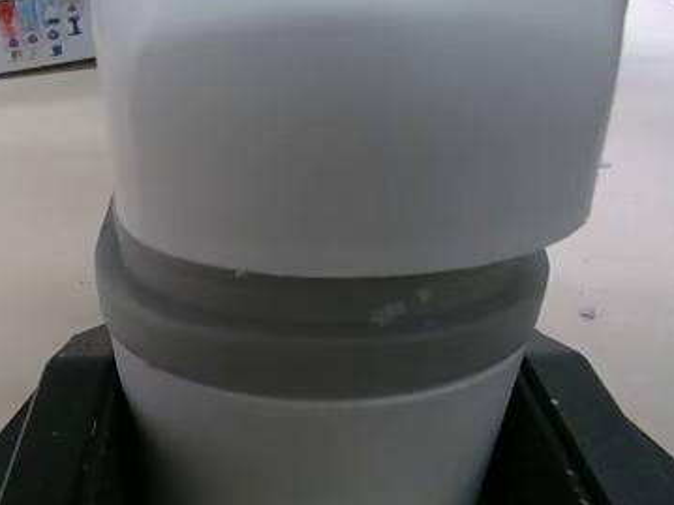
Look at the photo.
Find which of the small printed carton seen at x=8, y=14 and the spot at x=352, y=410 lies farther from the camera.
The small printed carton seen at x=8, y=14, I'd say.

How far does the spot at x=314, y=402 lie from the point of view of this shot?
6.2 cm from the camera.

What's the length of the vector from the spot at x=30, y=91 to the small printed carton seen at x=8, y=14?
Approximately 3.2 cm.

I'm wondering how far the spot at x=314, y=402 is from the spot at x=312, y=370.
Best guess: 0.3 cm.

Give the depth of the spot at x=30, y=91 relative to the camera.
About 30.0 cm from the camera.

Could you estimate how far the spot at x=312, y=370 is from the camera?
It's 6.0 cm away.

